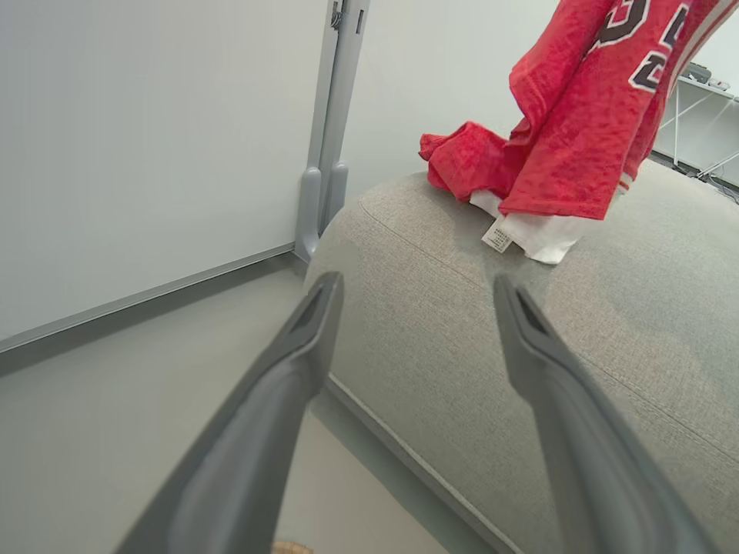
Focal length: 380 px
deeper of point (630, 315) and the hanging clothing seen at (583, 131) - Point (630, 315).
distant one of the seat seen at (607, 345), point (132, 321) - Point (132, 321).
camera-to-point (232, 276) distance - 76cm.
